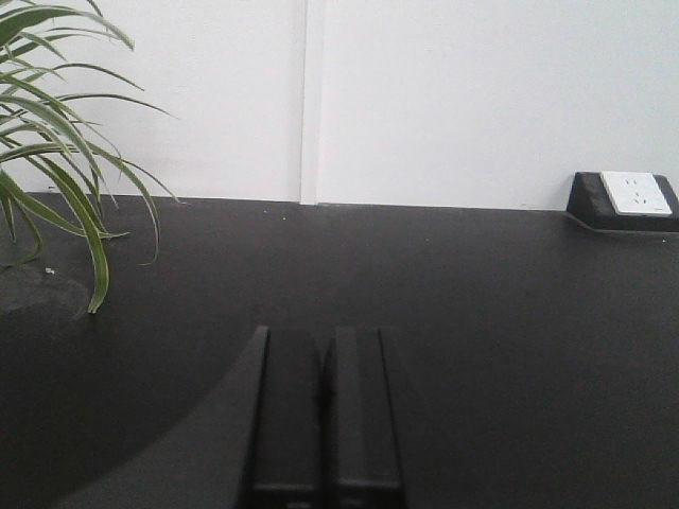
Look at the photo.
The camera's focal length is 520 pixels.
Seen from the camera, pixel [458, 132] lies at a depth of 32.2 inches.
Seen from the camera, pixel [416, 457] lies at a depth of 3.0 inches.
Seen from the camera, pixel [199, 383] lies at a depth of 15.5 inches.
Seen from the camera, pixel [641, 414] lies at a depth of 15.2 inches.
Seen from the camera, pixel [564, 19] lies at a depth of 30.2 inches.
